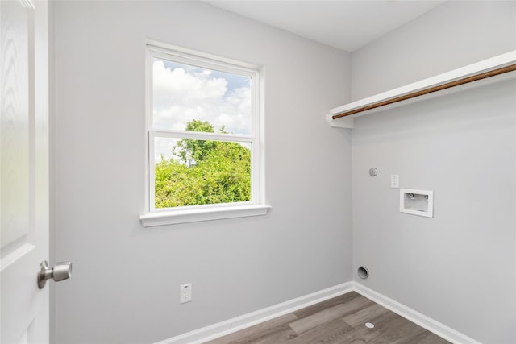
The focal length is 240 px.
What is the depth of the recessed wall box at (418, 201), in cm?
203.3
